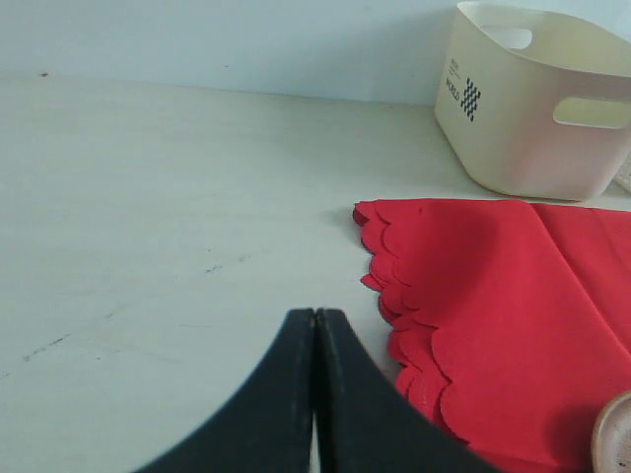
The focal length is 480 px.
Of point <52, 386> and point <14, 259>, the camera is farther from point <14, 259>.
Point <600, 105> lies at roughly 46 centimetres from the camera.
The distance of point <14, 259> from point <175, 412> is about 18 centimetres.
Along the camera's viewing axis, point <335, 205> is 47 centimetres out.
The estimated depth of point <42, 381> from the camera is 29 centimetres.
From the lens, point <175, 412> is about 28 centimetres away.
